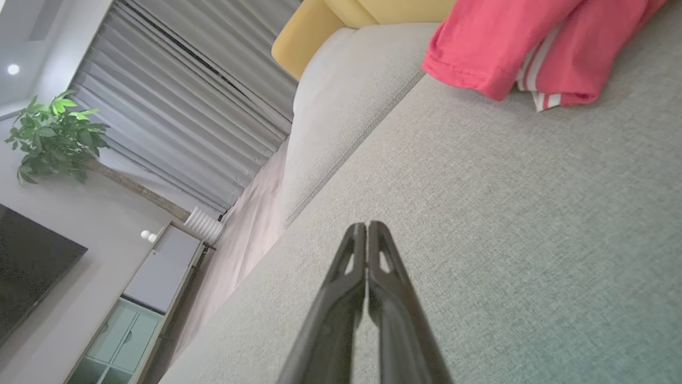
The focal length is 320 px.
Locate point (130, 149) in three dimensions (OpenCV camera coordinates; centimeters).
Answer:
(-238.7, -48.0, 381.9)

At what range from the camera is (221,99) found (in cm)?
365.8

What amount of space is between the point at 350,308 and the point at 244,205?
3.390 m

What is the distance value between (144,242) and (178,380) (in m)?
3.048

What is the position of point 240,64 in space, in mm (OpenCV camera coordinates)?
(-1057, -1339, 3518)

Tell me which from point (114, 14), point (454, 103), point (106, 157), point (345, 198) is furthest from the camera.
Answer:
point (106, 157)

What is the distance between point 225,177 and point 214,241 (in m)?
0.932

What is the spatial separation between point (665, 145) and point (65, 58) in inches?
175.84

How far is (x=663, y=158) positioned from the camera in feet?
0.425

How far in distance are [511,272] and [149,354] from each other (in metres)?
2.468

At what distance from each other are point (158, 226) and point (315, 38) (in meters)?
2.362

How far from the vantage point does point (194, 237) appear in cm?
316.5

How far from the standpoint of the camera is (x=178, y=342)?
224.5 cm

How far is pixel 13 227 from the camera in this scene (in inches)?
90.78

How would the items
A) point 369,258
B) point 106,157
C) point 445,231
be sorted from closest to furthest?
point 369,258
point 445,231
point 106,157

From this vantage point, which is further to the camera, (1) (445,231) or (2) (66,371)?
(2) (66,371)

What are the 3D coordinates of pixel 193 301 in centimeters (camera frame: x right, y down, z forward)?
(-117.0, 87.6, 259.5)

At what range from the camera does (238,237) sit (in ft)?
8.889

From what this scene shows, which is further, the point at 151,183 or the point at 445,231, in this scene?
the point at 151,183

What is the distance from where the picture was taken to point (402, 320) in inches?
2.59

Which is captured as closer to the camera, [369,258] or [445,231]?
[369,258]

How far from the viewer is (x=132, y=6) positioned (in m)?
3.228

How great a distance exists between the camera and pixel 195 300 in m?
2.585
